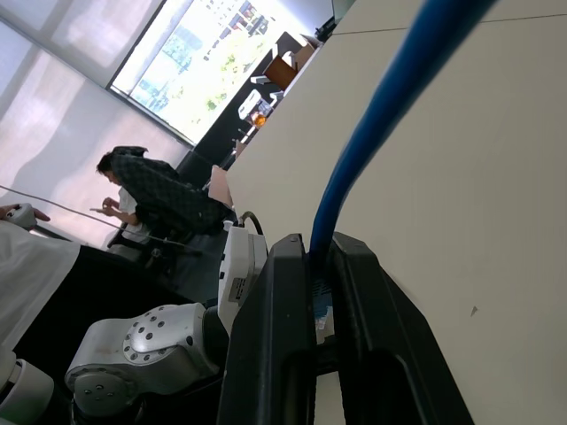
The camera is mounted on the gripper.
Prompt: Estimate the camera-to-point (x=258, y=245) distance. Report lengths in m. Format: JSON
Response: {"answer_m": 0.245}

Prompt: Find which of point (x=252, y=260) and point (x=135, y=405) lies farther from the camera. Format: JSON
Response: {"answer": "point (x=135, y=405)"}

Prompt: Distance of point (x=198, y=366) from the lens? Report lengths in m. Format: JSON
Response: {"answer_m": 0.283}

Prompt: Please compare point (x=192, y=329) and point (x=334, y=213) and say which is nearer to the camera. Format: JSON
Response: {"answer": "point (x=334, y=213)"}

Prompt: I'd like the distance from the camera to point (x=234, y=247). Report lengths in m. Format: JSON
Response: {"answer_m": 0.233}

